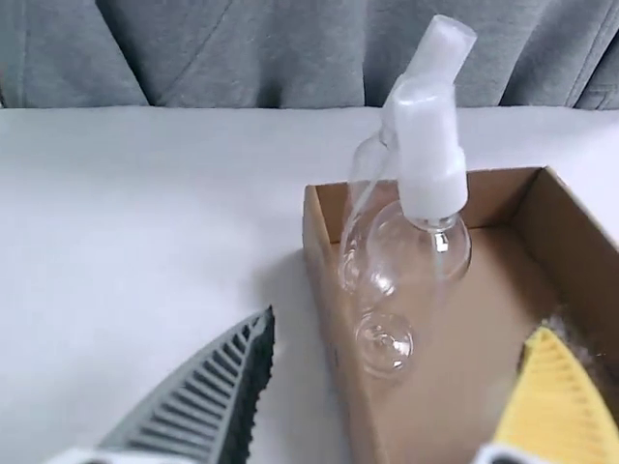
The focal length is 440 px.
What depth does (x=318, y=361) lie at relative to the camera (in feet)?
0.805

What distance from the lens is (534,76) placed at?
45.2 cm

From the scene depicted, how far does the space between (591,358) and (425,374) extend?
0.107m

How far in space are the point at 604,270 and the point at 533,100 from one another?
0.883 ft

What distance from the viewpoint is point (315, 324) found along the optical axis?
261 millimetres

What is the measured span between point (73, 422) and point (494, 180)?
282 mm

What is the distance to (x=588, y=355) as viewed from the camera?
265 millimetres

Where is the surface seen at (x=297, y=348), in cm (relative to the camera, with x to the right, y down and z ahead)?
(-0.3, 6.7, 25.0)

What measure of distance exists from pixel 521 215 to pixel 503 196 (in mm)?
24

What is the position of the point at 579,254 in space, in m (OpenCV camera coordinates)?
(0.172, 0.015, 0.274)

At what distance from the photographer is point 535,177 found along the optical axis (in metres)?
0.296

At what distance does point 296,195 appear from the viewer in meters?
0.340

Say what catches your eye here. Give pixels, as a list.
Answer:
- cardboard box (488, 330)

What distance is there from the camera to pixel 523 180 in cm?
29.5

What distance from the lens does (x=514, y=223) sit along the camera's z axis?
32.4 cm
